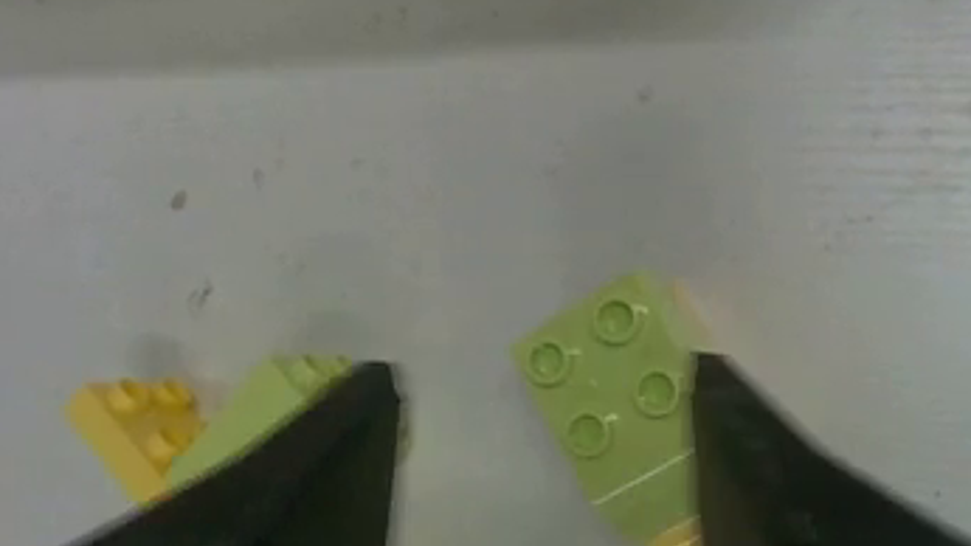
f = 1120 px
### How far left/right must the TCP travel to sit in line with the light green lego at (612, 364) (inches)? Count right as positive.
+0.4

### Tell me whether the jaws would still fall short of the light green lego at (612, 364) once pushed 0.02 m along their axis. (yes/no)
Yes.

